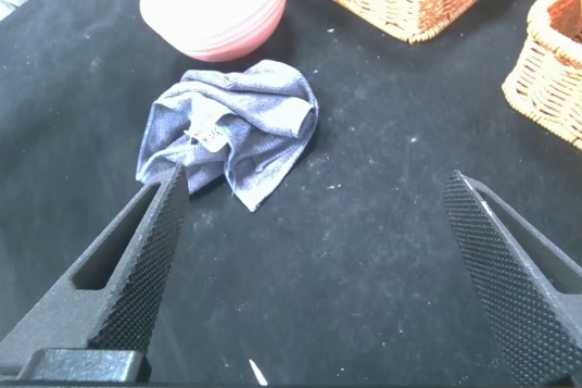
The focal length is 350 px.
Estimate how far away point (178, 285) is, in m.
0.286
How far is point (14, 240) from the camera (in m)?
0.358
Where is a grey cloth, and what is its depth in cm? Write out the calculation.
Location: (226, 128)
Opposite edges: (151, 107), (305, 147)
Apparent size = √((305 - 151)² + (147 - 107)²) = 159 px
Physical size ≈ 13.5 cm
Depth = focal length · physical size / apparent size = 350 · 13.5 / 159 = 29.7 cm
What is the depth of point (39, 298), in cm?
31.9
